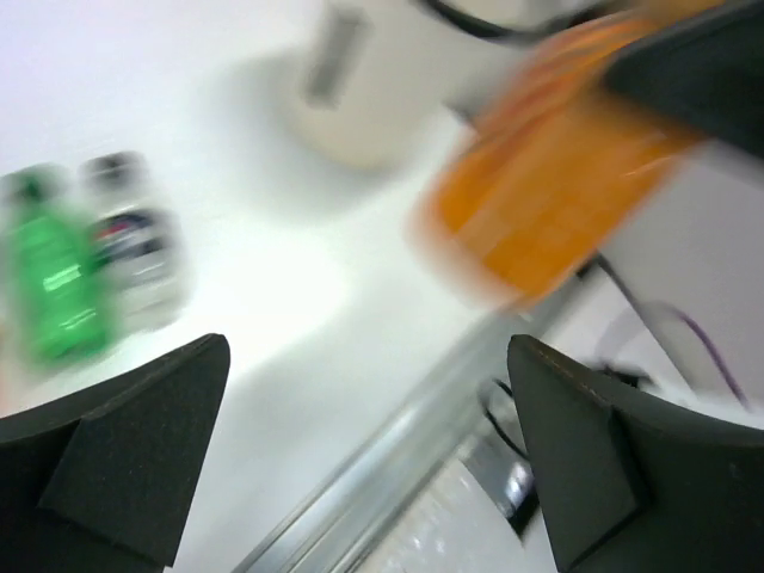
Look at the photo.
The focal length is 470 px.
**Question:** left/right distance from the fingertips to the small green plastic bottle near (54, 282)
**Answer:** 9.8 inches to the left

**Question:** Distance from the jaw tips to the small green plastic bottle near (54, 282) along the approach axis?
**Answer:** about 5.9 inches

